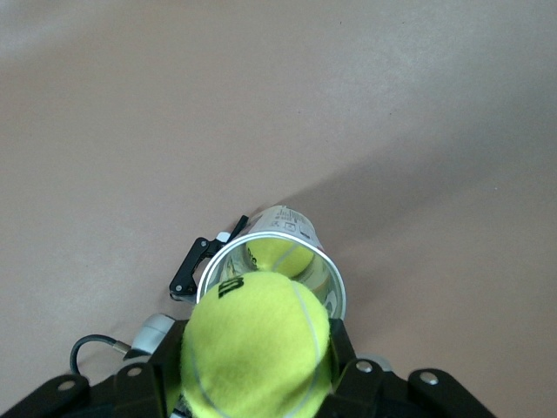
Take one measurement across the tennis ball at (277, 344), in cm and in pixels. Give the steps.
Actual size ≈ 5.7 cm
Endpoints: (182, 344), (329, 344)
Size in the image = 329 − 182 = 147 px
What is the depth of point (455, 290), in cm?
37.2
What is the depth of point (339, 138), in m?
0.360
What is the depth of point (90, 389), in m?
0.107
